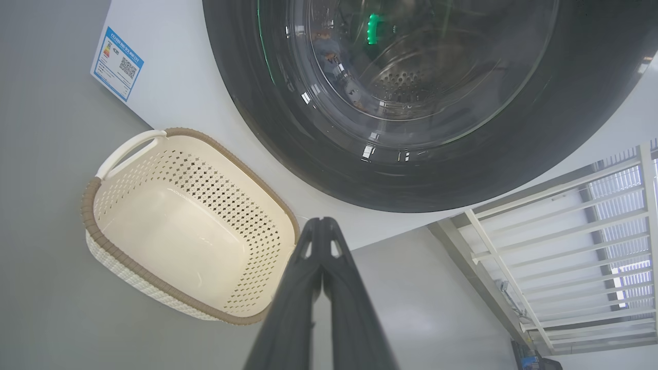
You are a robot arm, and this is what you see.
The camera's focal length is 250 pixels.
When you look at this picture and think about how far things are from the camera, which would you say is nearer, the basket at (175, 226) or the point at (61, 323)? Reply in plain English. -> Comparing the basket at (175, 226) and the point at (61, 323), the smaller distance from the camera belongs to the point at (61, 323).
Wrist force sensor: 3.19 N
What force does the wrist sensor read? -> The wrist force sensor reads 3.19 N.
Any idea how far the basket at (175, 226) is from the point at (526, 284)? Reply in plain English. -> Measured point to point, the basket at (175, 226) and the point at (526, 284) are 1731 millimeters apart.
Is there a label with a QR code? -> Yes, there is.
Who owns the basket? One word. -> Unknown
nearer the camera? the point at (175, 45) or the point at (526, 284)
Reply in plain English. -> In this photo, of the point at (175, 45) and the point at (526, 284), the one closer to the camera is the point at (175, 45).
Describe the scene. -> A cream basket with a tan rim sits on a grey floor beside a white front-loading machine with a round dark door. Dark gripper fingers reach in from the bottom edge. A white railing is visible on the right side.
